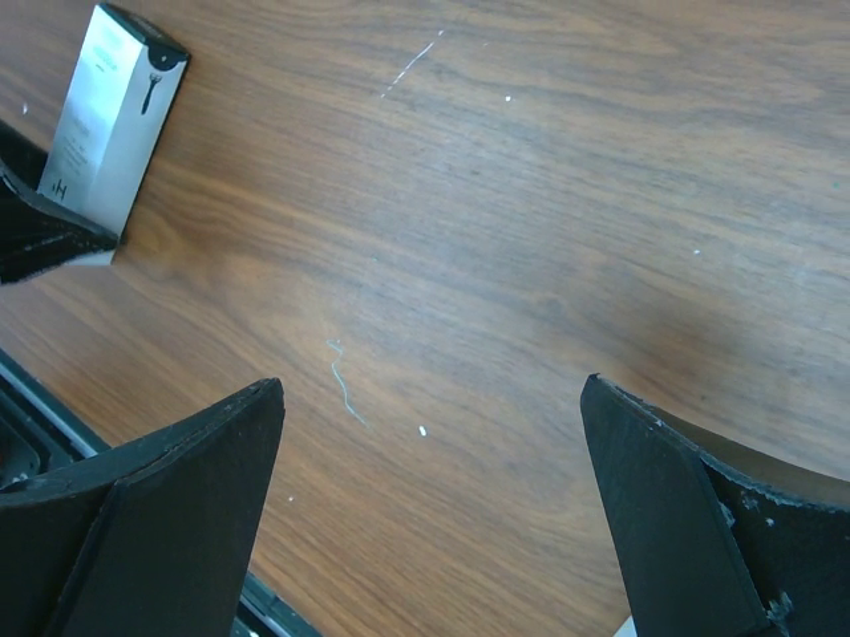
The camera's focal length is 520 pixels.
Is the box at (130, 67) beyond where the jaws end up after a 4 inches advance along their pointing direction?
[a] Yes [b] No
[a] Yes
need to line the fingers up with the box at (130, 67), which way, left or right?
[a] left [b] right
[a] left
